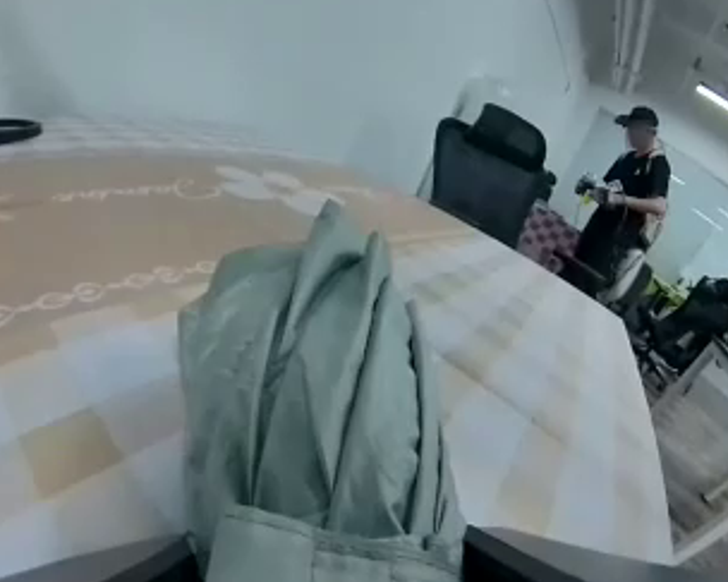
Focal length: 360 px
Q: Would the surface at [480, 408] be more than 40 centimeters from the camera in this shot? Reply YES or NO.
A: NO.
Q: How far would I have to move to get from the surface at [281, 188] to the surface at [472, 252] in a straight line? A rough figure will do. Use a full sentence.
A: The distance of the surface at [281, 188] from the surface at [472, 252] is about 29 centimeters.
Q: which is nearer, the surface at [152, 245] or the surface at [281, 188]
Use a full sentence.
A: Between the surface at [281, 188] and the surface at [152, 245], the nearer to the camera turns out to be the surface at [152, 245].
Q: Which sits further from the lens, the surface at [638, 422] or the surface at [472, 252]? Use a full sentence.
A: Of the pair the surface at [472, 252] and the surface at [638, 422], the one farther out is the surface at [472, 252].
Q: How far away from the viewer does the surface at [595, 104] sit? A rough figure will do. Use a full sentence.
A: The distance from the camera to the surface at [595, 104] is 396 centimeters.
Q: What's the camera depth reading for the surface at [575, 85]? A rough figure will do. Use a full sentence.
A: The surface at [575, 85] appears at a camera distance of 344 centimeters.
